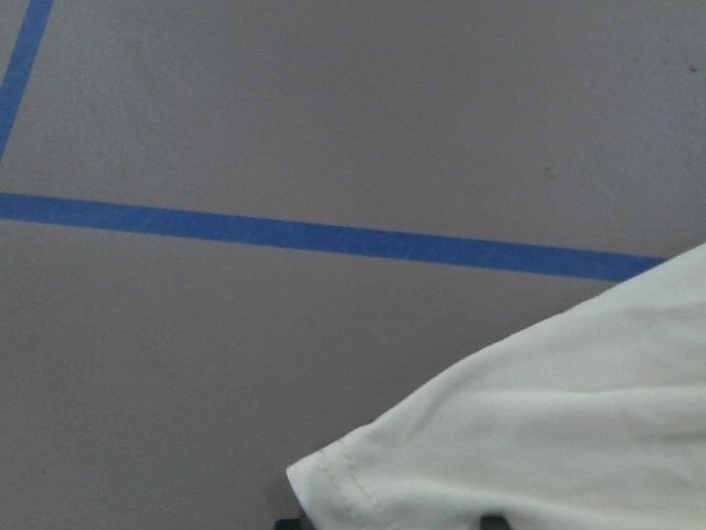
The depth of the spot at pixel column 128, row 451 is 16.1 centimeters.
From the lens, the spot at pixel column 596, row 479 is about 15.0 centimeters away.
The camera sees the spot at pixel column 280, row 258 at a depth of 17.6 centimeters.
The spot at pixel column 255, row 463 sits 15.8 centimeters from the camera.
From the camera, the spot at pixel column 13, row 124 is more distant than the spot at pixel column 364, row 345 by 2.8 centimeters.
